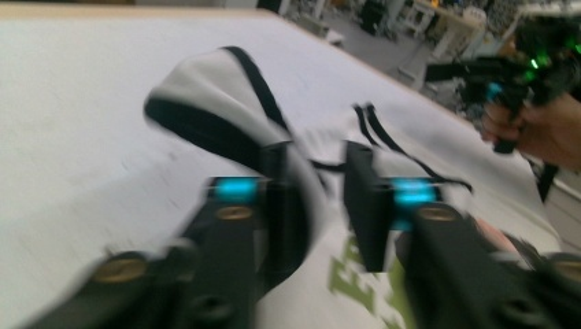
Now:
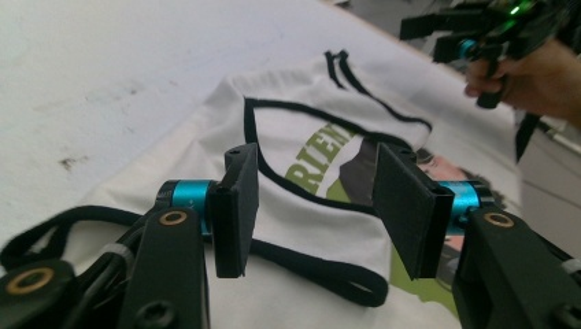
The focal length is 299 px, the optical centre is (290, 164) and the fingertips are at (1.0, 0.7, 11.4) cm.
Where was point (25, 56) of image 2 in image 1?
[57, 117]
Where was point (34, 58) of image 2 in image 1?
[67, 119]
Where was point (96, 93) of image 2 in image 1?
[133, 159]
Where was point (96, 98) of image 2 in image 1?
[134, 164]
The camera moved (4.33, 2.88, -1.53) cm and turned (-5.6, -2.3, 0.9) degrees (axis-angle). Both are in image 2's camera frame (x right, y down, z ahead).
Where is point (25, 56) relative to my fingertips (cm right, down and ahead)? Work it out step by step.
Match in image 1: (57, 117)
Lens distortion: small
Corrected for the turn = (57, 117) rotated by (5.6, 2.3, -0.9) degrees = (71, 92)
Shift in x = 71 - 25 = 46 px
Pixels from centre = 71 - 290 = -219 px
Depth = (focal length * move right - pixels from centre * move ahead) / shift = (299 * 4.33 - (-219) * (-1.53)) / 46 = (1294.67 - 335.07) / 46 = 959.6 / 46 = 20.9 cm
Right of the camera ≈ -18.8 cm
Down from the camera ≈ -7.6 cm
Offset = (right, down, depth) - fingertips = (-18.8, -7.6, 20.9) - (1.0, 0.7, 11.4) = (-19.8, -8.3, 9.5) cm
Between the fingers? no
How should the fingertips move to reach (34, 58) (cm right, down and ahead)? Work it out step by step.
Match in image 1: (67, 119)
Lens distortion: small
Corrected for the turn = (67, 119) rotated by (5.6, 2.3, -0.9) degrees = (80, 94)
Shift in x = 80 - 34 = 46 px
Pixels from centre = 80 - 290 = -210 px
Depth = (focal length * move right - pixels from centre * move ahead) / shift = (299 * 4.33 - (-210) * (-1.53)) / 46 = (1294.67 - 321.3) / 46 = 973.37 / 46 = 21.2 cm
Right of the camera ≈ -18.4 cm
Down from the camera ≈ -7.6 cm
Offset = (right, down, depth) - fingertips = (-18.4, -7.6, 21.2) - (1.0, 0.7, 11.4) = (-19.4, -8.3, 9.8) cm
Between the fingers? no
